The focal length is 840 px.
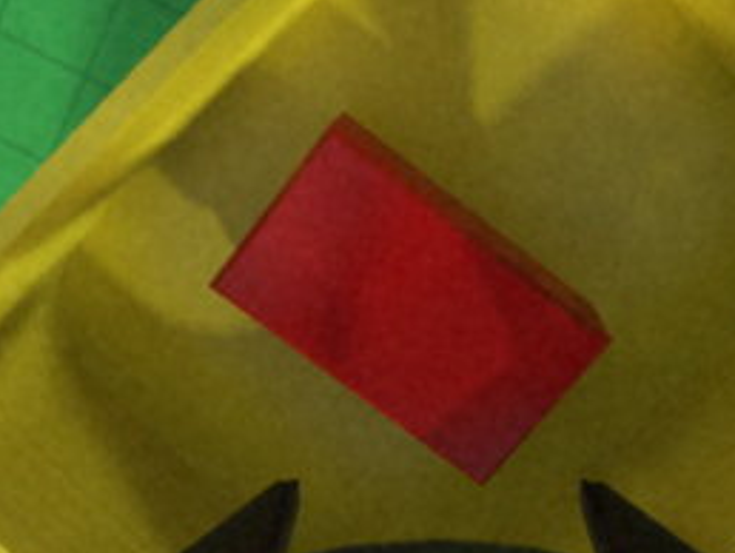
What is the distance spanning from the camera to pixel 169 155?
15.5cm

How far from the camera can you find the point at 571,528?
0.500 feet

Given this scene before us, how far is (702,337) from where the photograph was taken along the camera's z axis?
157mm

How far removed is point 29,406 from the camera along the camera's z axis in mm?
148

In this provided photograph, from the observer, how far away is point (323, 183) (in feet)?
0.432

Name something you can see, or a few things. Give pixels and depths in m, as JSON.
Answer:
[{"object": "block", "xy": [411, 300], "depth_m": 0.136}, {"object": "bin", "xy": [548, 109], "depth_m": 0.147}]

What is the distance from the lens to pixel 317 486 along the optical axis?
0.172 meters

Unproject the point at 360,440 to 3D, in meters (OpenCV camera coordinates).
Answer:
(-0.001, 0.032, 0.168)

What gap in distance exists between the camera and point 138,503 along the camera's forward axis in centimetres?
15.3

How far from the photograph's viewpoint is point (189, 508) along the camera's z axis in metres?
0.163
